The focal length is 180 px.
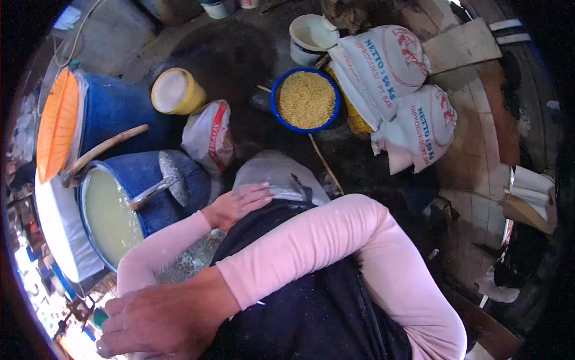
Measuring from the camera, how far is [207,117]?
1040mm

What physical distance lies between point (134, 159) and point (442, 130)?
1638mm

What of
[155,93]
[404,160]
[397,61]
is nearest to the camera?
[397,61]

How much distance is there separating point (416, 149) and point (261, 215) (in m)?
1.032

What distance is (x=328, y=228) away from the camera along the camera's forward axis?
0.203m

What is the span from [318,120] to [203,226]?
100.2 cm

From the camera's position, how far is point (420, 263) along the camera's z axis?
0.591 ft

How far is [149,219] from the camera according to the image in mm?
536

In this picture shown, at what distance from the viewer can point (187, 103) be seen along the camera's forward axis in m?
0.952

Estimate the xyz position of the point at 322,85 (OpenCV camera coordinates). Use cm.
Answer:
(23.1, -67.3, 111.1)

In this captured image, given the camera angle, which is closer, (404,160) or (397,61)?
(397,61)

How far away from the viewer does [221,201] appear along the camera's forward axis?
1.376 feet

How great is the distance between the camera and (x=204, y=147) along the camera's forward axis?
1.049 m

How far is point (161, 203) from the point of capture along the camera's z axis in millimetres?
624

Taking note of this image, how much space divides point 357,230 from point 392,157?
1.148m

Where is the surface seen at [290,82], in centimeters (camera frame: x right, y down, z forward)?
(1.4, -69.0, 111.3)

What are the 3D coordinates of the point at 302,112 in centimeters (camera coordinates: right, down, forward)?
(9.2, -46.7, 114.5)

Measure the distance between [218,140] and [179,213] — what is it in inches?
18.92

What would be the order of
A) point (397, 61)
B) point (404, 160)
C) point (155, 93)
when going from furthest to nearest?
1. point (404, 160)
2. point (155, 93)
3. point (397, 61)

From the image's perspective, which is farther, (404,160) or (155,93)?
(404,160)

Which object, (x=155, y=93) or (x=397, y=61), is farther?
(x=155, y=93)

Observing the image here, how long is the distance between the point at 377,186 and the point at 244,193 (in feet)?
4.532

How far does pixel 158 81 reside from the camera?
2.613 ft
